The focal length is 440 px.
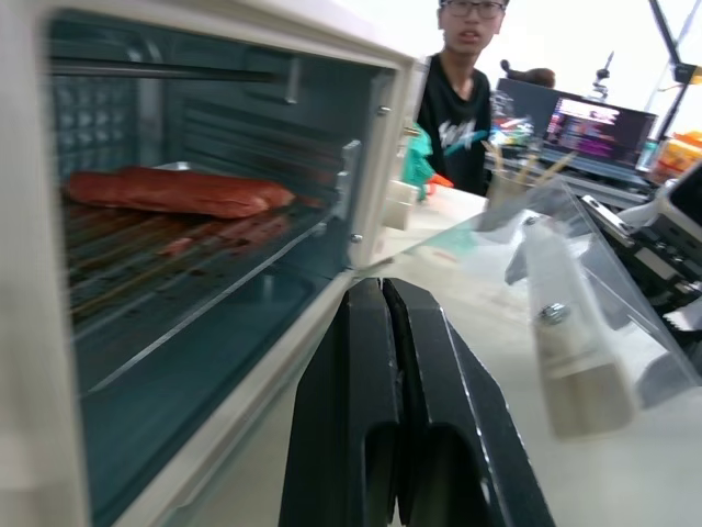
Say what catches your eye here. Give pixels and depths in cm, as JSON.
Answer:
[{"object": "sausage tray", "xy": [166, 258], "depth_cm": 25.5}]

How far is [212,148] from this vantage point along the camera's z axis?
39.6cm

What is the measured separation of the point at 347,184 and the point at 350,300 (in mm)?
281

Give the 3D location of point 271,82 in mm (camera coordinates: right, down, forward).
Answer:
(-64, -148, 349)

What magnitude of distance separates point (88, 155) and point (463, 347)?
394 mm

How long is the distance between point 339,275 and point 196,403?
0.561ft

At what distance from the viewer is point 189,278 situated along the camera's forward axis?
24.2cm

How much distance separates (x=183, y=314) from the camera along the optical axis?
0.715 feet

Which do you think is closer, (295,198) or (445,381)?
(445,381)

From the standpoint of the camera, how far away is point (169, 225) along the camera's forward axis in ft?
0.970

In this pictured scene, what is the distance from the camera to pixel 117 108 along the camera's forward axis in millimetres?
375

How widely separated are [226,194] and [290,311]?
0.106m

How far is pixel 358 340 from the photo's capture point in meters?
0.069

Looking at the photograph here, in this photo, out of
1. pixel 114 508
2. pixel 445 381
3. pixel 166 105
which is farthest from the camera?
pixel 166 105

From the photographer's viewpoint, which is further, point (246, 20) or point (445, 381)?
point (246, 20)

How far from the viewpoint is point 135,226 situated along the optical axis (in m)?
0.288

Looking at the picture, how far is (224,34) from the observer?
0.135 meters

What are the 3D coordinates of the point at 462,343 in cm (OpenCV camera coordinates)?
(1.9, 1.3, 7.3)
